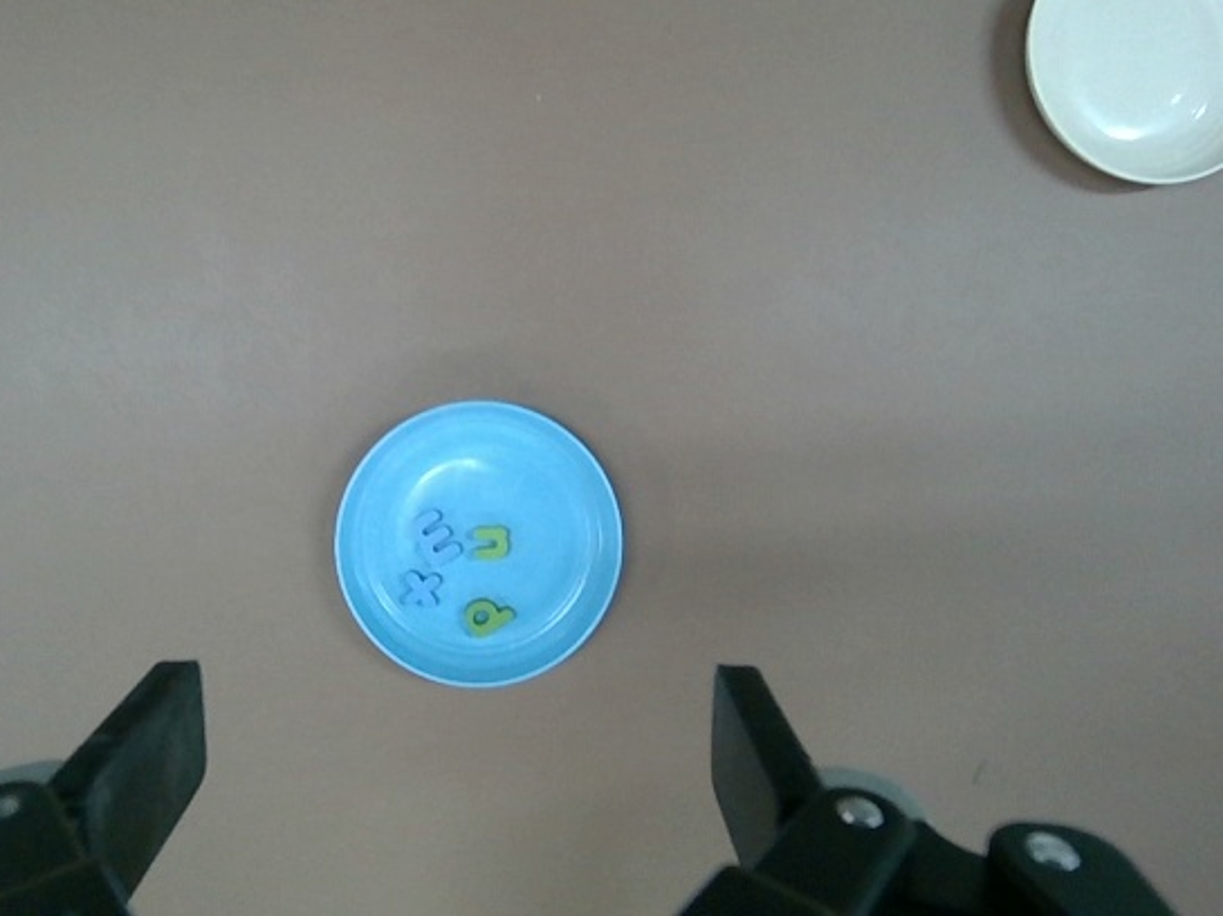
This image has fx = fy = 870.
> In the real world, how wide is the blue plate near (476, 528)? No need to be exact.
Approximately 20 cm.
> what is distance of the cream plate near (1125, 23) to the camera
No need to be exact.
That's 65 cm.
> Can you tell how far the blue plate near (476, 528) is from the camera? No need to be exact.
The depth is 62 cm.
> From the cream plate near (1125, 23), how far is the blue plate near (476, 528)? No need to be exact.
approx 62 cm
